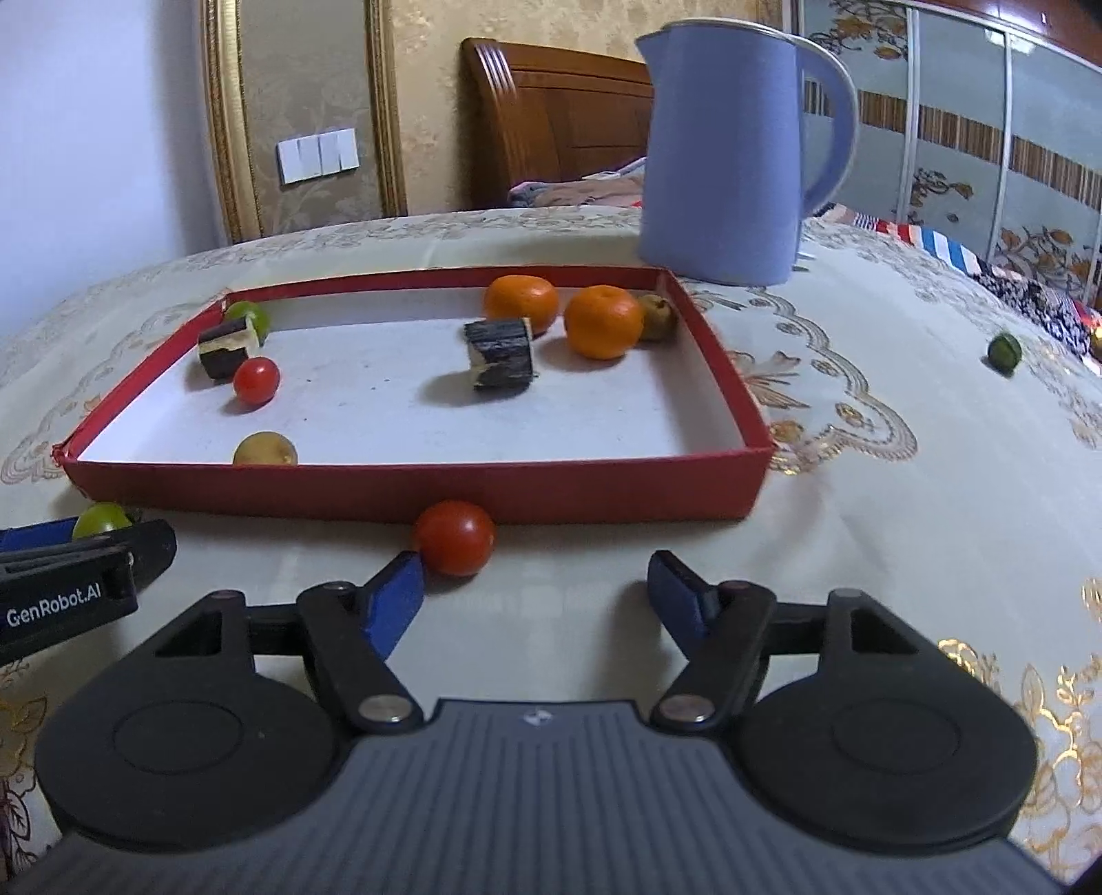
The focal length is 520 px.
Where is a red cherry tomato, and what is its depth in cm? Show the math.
Pixel: (456, 538)
Edges: (433, 504), (478, 572)
Size in pixels = sqrt((478 - 433)^2 + (572 - 504)^2) = 82 px
Physical size: about 2.6 cm
Depth = focal length * physical size / size in pixels = 520 * 2.6 / 82 = 16.5 cm
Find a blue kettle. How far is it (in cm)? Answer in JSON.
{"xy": [723, 153], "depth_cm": 35.1}
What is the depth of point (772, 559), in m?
0.17
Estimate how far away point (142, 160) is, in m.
0.67
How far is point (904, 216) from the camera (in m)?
2.50
